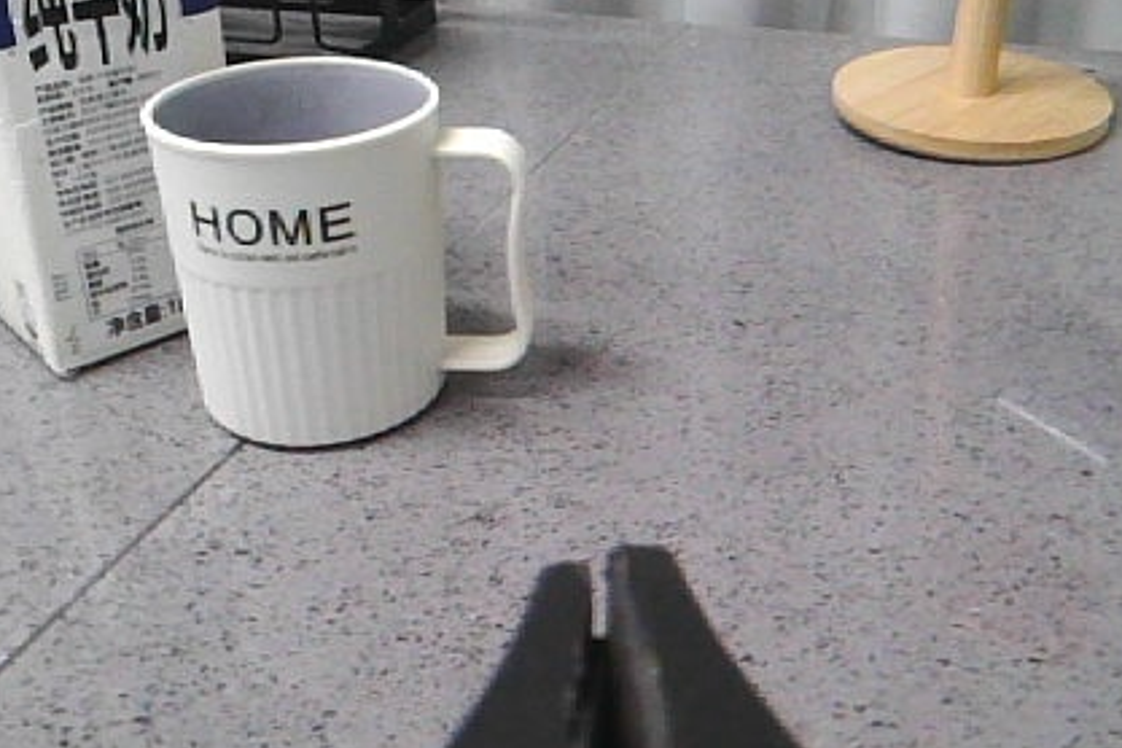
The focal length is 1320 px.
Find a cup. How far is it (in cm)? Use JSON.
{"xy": [297, 162], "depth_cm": 34.5}
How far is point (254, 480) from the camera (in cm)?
38.2
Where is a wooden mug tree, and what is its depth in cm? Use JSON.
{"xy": [964, 100], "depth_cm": 61.8}
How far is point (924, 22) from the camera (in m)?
0.78
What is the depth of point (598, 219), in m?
0.54
